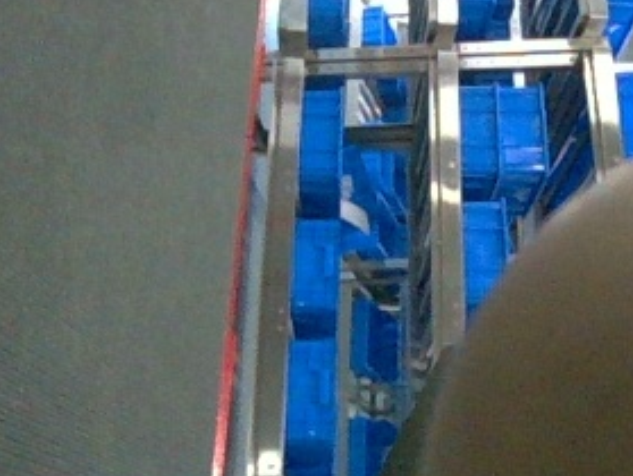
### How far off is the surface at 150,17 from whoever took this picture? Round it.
0.56m.

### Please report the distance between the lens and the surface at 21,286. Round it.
0.41m.

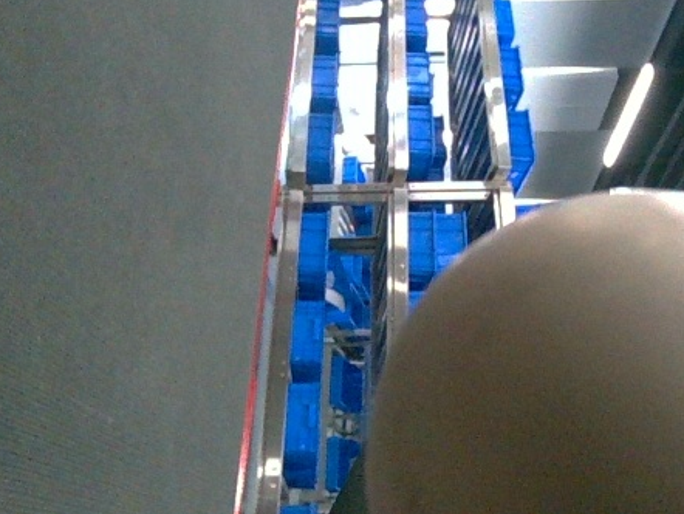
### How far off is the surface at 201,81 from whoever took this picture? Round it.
0.55m.

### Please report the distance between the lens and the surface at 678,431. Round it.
0.07m.

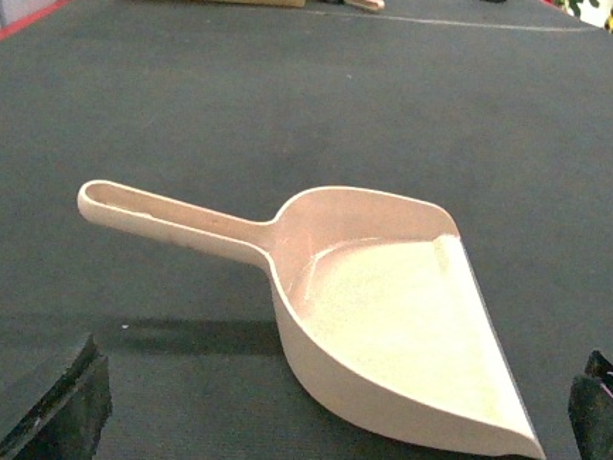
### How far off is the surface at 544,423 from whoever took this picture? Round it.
0.35m.

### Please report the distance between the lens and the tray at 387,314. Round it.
0.42m.

